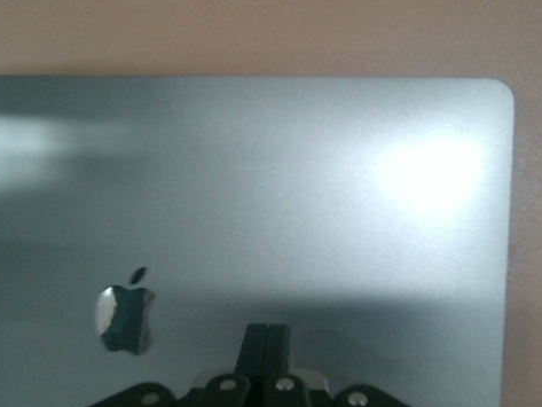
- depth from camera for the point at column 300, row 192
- Roughly 18.1 cm
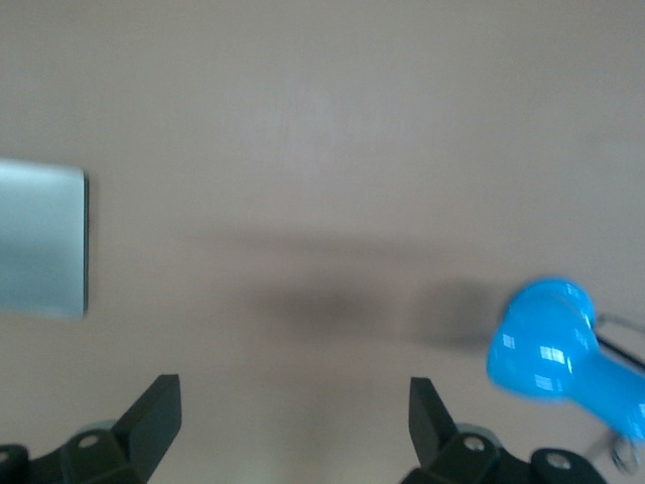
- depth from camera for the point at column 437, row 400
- Roughly 12.7 cm
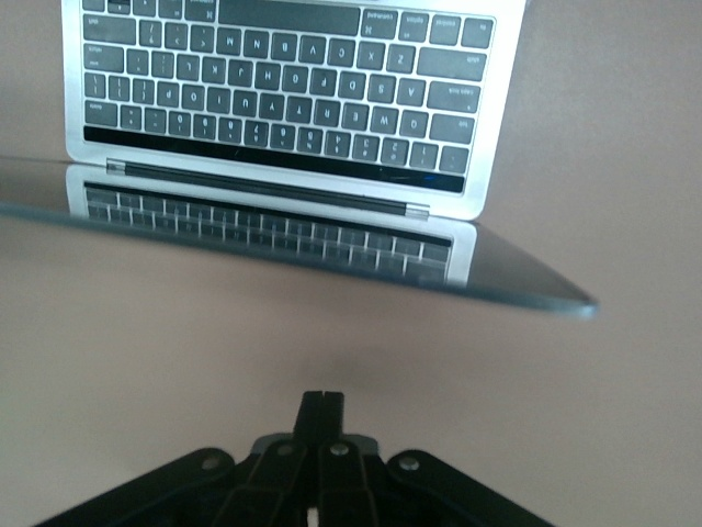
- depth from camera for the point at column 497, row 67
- Roughly 25.2 cm
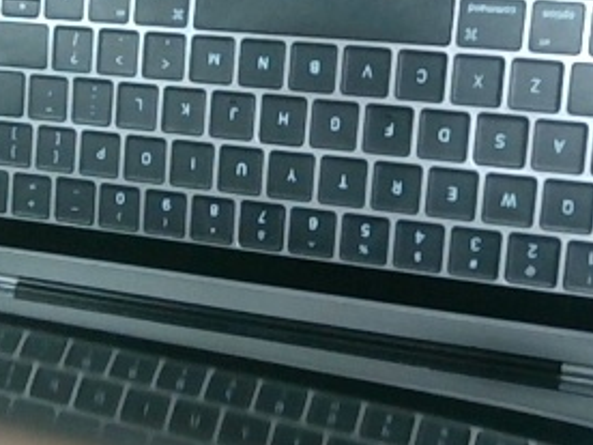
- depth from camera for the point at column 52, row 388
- Roughly 31.2 cm
